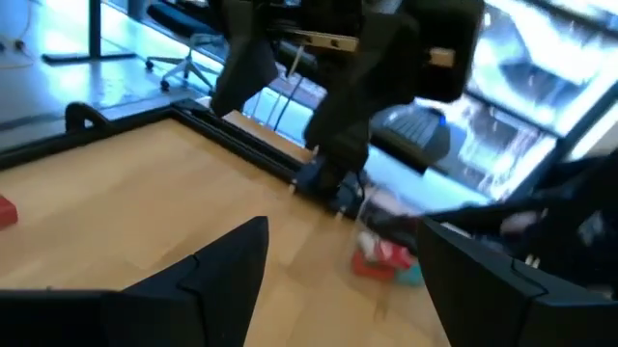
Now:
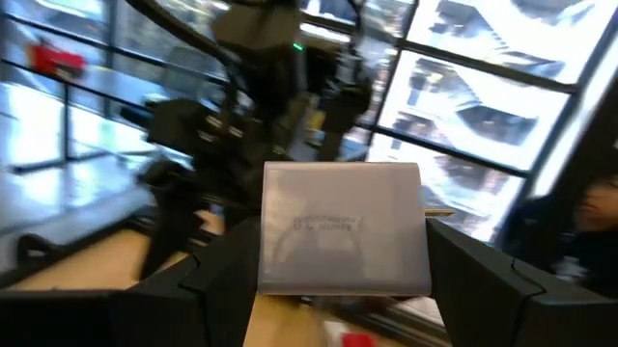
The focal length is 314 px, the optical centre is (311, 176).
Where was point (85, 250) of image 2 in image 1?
[132, 129]
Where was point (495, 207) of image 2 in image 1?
[516, 172]
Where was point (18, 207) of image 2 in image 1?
[51, 97]
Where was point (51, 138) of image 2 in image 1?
[79, 31]
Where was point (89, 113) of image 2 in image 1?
[116, 10]
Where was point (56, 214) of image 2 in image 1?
hidden
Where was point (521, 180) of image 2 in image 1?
[554, 146]
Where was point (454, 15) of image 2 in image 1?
out of view
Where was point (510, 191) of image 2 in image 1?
[537, 156]
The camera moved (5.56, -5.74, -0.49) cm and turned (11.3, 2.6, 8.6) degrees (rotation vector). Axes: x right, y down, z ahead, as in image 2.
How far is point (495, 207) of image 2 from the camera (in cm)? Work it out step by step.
In image 1: (516, 172)
Lens distortion: small
Corrected for the turn = (516, 172) rotated by (-11.3, -2.6, -8.6) degrees = (499, 204)
Parallax in x = 499 - 495 = 4 px, too small to triangulate
Depth by eye ~ 319.1 cm
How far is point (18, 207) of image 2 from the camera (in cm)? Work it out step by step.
In image 1: (51, 97)
Lens distortion: small
Corrected for the turn = (51, 97) rotated by (-11.3, -2.6, -8.6) degrees = (27, 200)
Parallax in x = 27 - 18 = 9 px, too small to triangulate
Depth by eye ~ 193.0 cm
